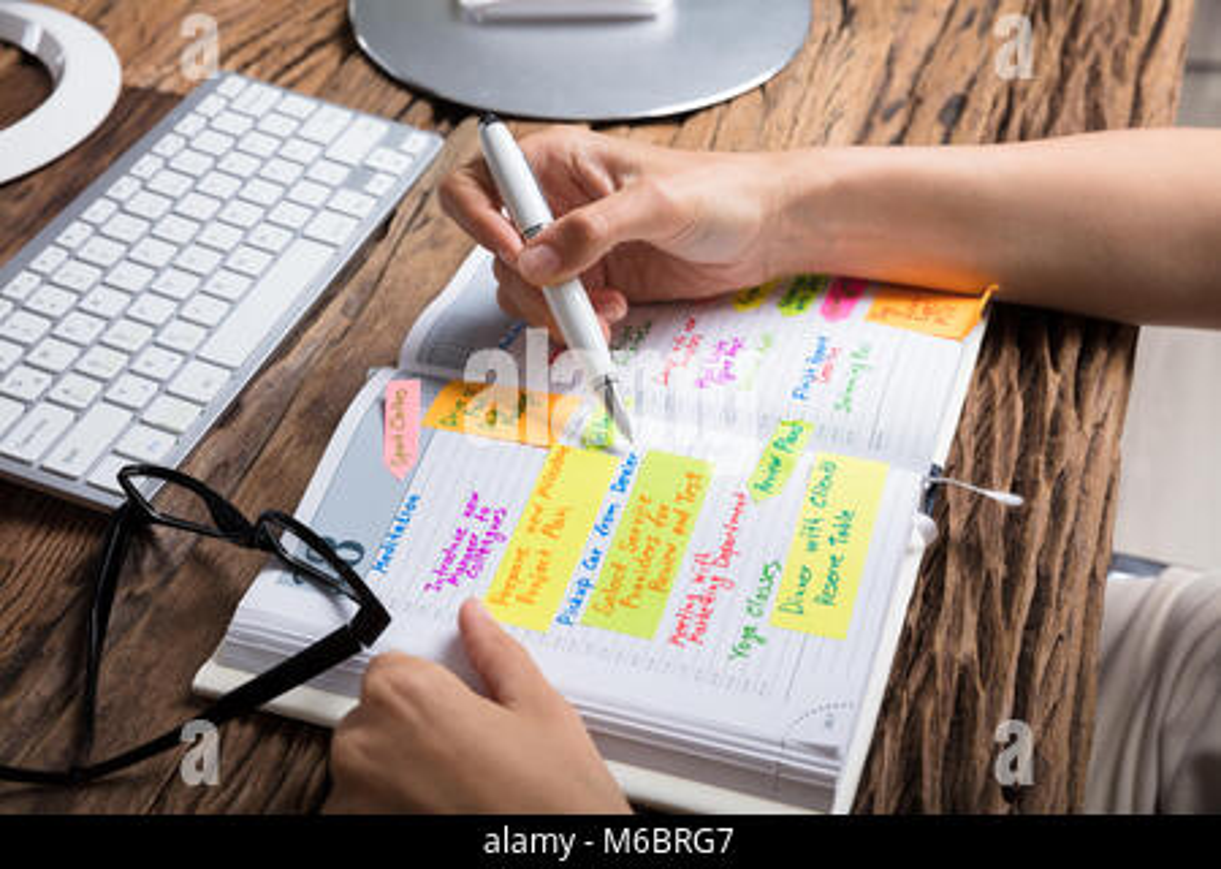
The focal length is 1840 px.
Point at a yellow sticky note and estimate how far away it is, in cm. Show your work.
Pixel: (831, 547)
Edge pixels: (807, 631), (856, 460)
Span in the image = √((856 − 807)² + (631 − 460)²) = 178 px
Physical span ≈ 6.8 cm
Depth = focal length × physical span ÷ span in the image = 1840 × 6.8 ÷ 178 = 70.3 cm
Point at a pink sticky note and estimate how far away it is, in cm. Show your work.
Pixel: (402, 424)
Edge pixels: (400, 479), (405, 381)
Span in the image = √((405 − 400)² + (479 − 381)²) = 98 px
Physical span ≈ 4.0 cm
Depth = focal length × physical span ÷ span in the image = 1840 × 4.0 ÷ 98 = 75.1 cm
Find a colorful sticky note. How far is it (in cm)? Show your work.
Pixel: (649, 544)
Edge pixels: (617, 631), (685, 457)
Span in the image = √((685 − 617)² + (631 − 457)²) = 187 px
Physical span ≈ 7.2 cm
Depth = focal length × physical span ÷ span in the image = 1840 × 7.2 ÷ 187 = 70.8 cm
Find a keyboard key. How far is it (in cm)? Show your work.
Pixel: (267, 305)
Edge pixels: (212, 362), (318, 245)
Span in the image = √((318 − 212)² + (362 − 245)²) = 158 px
Physical span ≈ 7.0 cm
Depth = focal length × physical span ÷ span in the image = 1840 × 7.0 ÷ 158 = 81.5 cm
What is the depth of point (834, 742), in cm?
64.6
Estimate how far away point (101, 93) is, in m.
0.925
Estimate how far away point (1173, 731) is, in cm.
79.1
